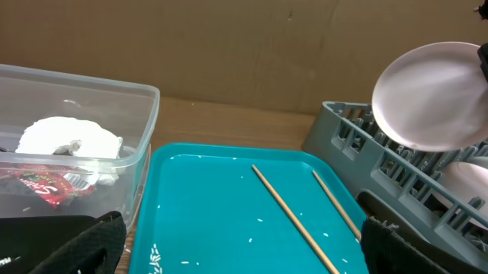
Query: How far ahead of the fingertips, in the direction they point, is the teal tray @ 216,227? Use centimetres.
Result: roughly 14.5 centimetres
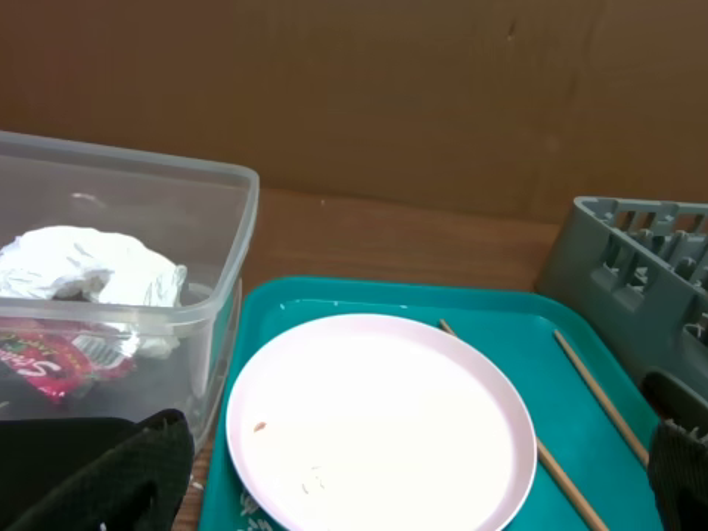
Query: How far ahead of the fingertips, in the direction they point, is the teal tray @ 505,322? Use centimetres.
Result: roughly 30.3 centimetres
